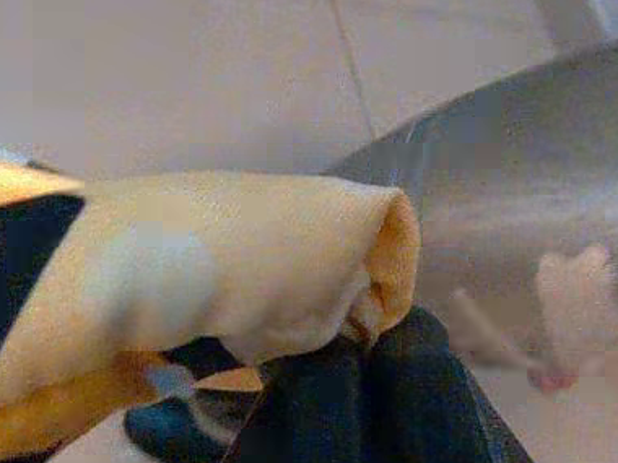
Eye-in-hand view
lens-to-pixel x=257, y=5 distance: 94 centimeters
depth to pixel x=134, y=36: 86 centimeters
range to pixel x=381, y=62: 97 centimeters
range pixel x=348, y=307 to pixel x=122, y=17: 87 centimeters
